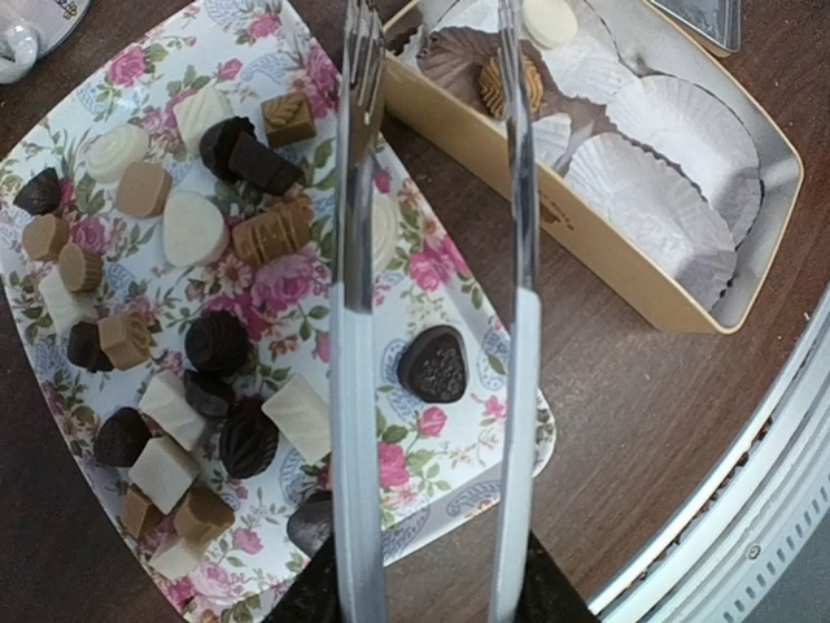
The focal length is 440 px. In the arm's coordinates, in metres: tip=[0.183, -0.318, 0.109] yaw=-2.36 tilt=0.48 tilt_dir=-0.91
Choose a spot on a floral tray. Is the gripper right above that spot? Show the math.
Floral tray: pixel (454, 457)
Where the gripper would land: (417, 455)
Offset right in the image ≈ 0.016 m
Offset up in the image ≈ -0.001 m
Image right, in the arm's axes = (cos(yaw), sin(yaw)) = (cos(-2.36), sin(-2.36)) = (-0.710, -0.704)
Image up, in the arm's axes = (-sin(yaw), cos(yaw)) = (0.704, -0.710)
Move = offset right × image right + offset up × image up = 0.016 × (-0.710, -0.704) + (-0.001) × (0.704, -0.710) = (-0.012, -0.011) m
Target = tip + move = (0.183, -0.318) + (-0.012, -0.011) = (0.171, -0.329) m
Length of the move = √((-0.012)² + (-0.011)²) = 0.016 m
Lined up (within 0.02 m)? 0.016 < 0.02, so yes
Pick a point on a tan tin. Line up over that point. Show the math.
Tan tin: pixel (610, 273)
Where the gripper would land: (417, 455)
Offset right in the image ≈ 0.085 m
Offset up in the image ≈ 0.081 m
Image right, in the arm's axes = (cos(yaw), sin(yaw)) = (cos(-2.36), sin(-2.36)) = (-0.710, -0.704)
Image up, in the arm's axes = (-sin(yaw), cos(yaw)) = (0.704, -0.710)
Move = offset right × image right + offset up × image up = 0.085 × (-0.710, -0.704) + 0.081 × (0.704, -0.710) = (-0.003, -0.117) m
Target = tip + move = (0.183, -0.318) + (-0.003, -0.117) = (0.180, -0.435) m
Length of the move = √((-0.003)² + (-0.117)²) = 0.117 m
Lined up to begin with (within 0.02 m)? 0.117 ≥ 0.02, so no
